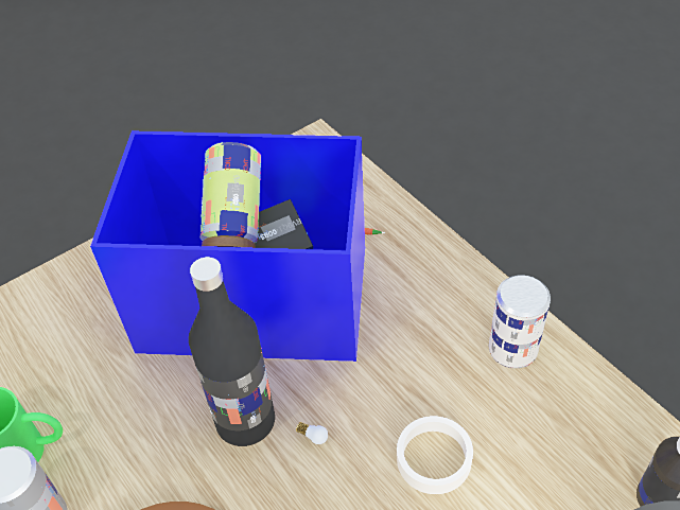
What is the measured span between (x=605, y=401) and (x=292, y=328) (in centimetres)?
41.2

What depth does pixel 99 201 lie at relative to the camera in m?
2.37

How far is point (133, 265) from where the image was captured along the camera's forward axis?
99.8 centimetres

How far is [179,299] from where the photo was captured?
3.419ft

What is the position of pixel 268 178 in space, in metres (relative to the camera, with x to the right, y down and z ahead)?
(-0.096, -0.104, 1.144)

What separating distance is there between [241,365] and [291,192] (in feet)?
1.06

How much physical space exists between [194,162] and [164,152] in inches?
1.60

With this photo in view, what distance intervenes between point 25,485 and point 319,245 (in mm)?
525

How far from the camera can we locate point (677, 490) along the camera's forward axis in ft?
2.93

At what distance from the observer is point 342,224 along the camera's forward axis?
1.20 m

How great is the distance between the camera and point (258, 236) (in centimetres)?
105.4

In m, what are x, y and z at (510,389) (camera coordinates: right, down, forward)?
(0.221, 0.175, 1.078)

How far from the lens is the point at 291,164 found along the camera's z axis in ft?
3.68

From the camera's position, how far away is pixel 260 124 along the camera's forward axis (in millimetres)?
2553

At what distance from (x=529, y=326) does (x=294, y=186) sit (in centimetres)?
37.1

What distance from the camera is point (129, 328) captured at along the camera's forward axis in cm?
109.8

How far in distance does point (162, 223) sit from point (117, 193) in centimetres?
19.1

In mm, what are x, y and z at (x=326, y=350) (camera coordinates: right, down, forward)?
(-18, 126, 1104)
